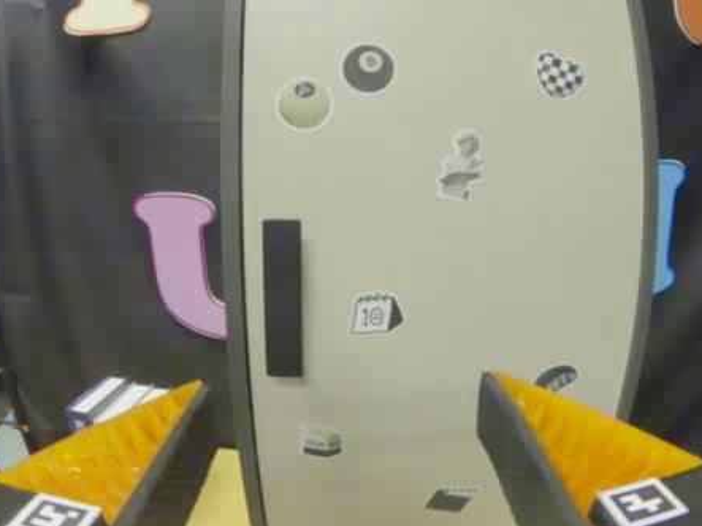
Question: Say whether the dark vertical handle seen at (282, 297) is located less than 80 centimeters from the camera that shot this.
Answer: Yes

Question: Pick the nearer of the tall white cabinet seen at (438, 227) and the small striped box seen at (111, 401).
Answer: The tall white cabinet is nearer.

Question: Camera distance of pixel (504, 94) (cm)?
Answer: Approximately 38.2 centimeters.

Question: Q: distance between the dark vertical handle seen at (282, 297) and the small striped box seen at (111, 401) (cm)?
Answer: Estimated: 45.5 centimeters.

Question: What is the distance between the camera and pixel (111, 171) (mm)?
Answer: It's roughly 861 millimeters from the lens.

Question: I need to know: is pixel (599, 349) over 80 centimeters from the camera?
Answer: No

